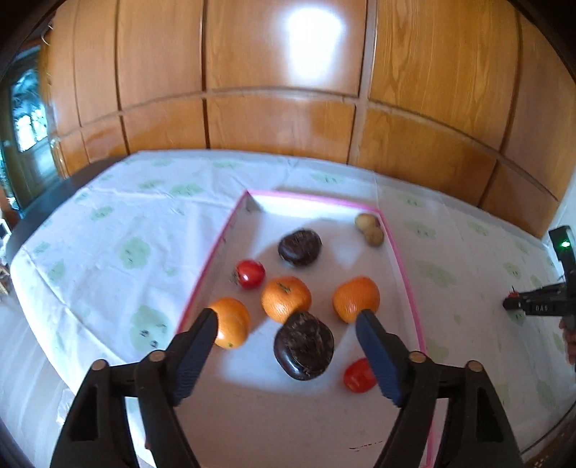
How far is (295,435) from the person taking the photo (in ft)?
0.372

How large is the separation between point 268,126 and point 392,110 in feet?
0.941

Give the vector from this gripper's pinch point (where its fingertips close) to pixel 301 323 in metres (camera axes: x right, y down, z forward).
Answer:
(0.010, 0.014, 0.012)

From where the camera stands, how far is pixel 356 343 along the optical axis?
0.169 m

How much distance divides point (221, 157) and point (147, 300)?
37.8 centimetres

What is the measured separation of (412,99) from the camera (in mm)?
326

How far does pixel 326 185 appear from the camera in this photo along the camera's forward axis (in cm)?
37.2

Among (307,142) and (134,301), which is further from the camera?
(307,142)

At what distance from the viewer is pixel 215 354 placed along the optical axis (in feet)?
0.506

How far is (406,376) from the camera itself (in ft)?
0.198

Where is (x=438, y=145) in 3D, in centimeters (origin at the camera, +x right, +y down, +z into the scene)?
(34.6, -24.0, 37.2)

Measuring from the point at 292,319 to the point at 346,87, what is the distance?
1.505ft

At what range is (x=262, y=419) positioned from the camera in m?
0.121

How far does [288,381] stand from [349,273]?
0.423 ft

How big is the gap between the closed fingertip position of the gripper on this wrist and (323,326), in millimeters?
40

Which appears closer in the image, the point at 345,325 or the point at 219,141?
the point at 345,325

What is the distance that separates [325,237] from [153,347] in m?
0.222

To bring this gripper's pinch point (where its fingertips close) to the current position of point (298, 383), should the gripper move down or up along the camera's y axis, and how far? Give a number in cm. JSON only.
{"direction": "down", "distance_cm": 6.4}

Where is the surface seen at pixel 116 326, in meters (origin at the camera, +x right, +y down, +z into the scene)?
(-0.166, 0.074, 0.159)

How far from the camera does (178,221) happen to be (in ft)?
0.919

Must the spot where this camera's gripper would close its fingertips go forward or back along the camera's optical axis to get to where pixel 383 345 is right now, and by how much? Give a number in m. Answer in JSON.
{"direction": "back", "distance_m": 0.053}

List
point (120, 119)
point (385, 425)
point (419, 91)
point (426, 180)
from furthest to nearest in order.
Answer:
point (120, 119) > point (426, 180) > point (419, 91) > point (385, 425)

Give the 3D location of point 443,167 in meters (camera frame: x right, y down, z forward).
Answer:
(0.374, -0.198, 0.400)

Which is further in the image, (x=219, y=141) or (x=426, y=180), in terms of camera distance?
(x=219, y=141)

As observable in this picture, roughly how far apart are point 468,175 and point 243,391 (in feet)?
2.005

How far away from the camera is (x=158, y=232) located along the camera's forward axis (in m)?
0.264

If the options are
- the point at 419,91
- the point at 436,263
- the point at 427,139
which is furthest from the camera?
the point at 427,139
